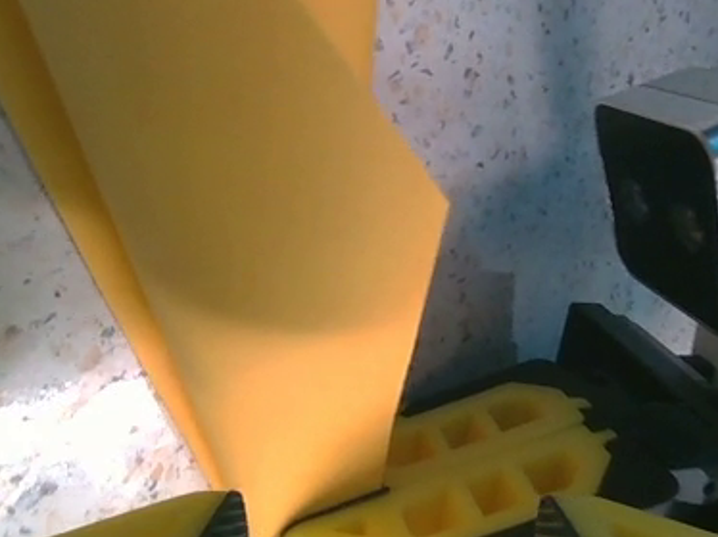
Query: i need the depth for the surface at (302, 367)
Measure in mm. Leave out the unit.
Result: 121
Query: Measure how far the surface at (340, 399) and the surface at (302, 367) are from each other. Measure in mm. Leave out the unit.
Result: 11
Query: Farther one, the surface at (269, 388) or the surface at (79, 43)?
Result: surface at (269, 388)
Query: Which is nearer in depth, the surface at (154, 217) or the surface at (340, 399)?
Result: surface at (154, 217)
